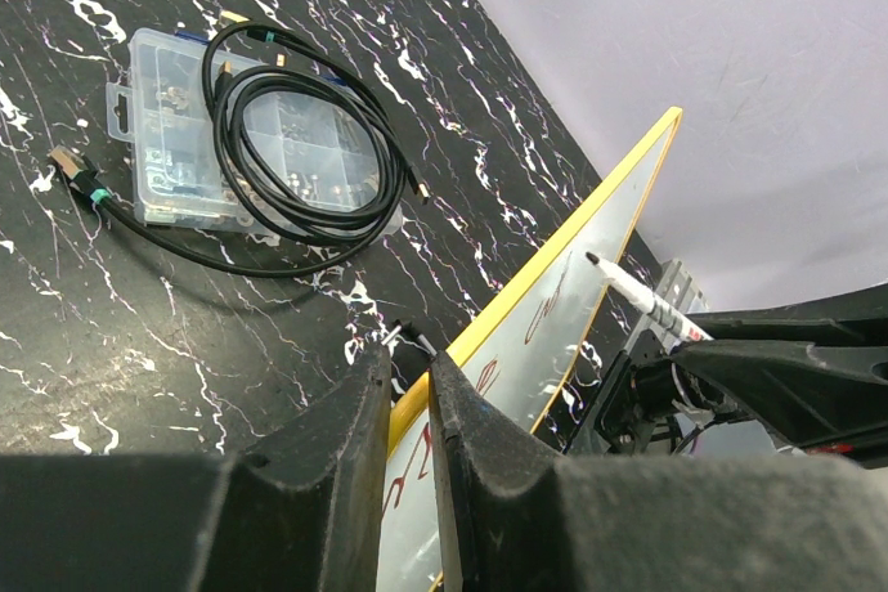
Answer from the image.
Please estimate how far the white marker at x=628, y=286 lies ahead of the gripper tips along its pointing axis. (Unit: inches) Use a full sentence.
The gripper's remaining advance to be level with the white marker at x=628, y=286 is 3.1 in.
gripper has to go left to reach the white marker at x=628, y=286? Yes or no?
No.
